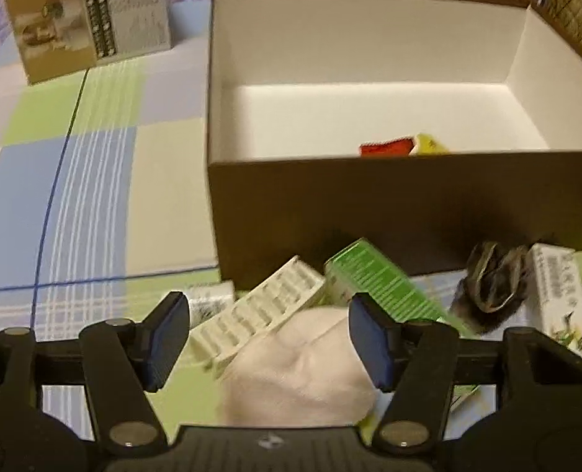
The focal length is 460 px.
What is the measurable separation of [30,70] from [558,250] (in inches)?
22.17

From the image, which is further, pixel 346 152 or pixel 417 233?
pixel 346 152

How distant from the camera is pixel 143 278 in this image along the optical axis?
1.066 feet

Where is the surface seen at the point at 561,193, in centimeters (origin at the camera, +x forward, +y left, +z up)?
(28.0, -18.6, 2.5)

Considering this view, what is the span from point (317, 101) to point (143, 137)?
17.7 centimetres

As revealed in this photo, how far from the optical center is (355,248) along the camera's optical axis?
28.3 centimetres

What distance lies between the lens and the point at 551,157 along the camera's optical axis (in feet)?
0.819

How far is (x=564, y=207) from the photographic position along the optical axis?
295 millimetres

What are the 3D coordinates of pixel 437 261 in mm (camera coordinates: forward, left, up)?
(323, -105, -19)

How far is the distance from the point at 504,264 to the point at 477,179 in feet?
0.219

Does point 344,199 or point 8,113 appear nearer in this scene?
point 344,199

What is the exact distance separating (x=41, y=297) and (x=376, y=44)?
15.33 inches

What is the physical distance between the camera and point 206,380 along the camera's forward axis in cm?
28.1

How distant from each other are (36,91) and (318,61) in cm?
32.3

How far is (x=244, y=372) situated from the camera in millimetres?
220

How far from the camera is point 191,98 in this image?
1.498ft

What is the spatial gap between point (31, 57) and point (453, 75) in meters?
0.481

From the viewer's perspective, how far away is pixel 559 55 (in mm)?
387

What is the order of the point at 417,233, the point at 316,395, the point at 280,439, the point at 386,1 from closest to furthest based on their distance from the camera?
the point at 280,439 → the point at 316,395 → the point at 417,233 → the point at 386,1

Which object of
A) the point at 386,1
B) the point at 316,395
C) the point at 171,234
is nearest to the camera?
the point at 316,395

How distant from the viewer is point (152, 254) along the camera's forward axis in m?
0.338

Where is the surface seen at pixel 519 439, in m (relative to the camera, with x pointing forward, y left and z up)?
(0.058, -0.034, -0.031)
